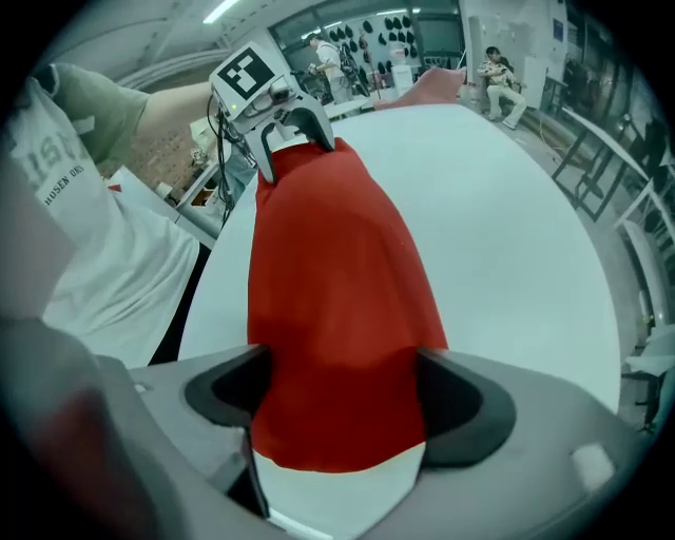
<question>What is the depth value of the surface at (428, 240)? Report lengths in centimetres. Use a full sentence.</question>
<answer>Relative to the camera, the surface at (428, 240) sits at a depth of 14.1 centimetres.</answer>
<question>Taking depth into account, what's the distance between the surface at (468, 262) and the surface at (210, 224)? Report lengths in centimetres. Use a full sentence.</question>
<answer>distance from the surface at (468, 262) to the surface at (210, 224) is roughly 236.6 centimetres</answer>
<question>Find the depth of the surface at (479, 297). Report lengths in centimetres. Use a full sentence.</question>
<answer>The estimated depth of the surface at (479, 297) from the camera is 10.4 centimetres.</answer>
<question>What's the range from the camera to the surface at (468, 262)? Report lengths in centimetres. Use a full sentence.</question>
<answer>The surface at (468, 262) has a depth from the camera of 11.9 centimetres.</answer>
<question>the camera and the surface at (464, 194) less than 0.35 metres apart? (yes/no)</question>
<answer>Yes</answer>
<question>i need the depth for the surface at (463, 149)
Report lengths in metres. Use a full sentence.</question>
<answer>The z-distance from the camera to the surface at (463, 149) is 0.178 metres.</answer>
